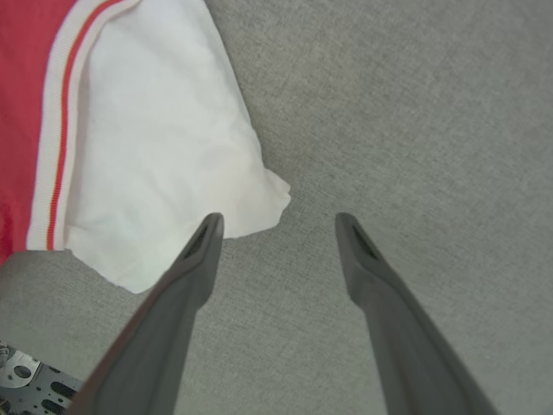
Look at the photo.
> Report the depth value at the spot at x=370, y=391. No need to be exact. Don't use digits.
One hundred eighty-six millimetres
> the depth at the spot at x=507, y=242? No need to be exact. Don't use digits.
One hundred sixty-nine millimetres
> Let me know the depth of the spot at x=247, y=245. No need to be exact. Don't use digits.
One hundred fifty-nine millimetres
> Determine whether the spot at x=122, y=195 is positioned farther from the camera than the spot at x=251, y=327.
No
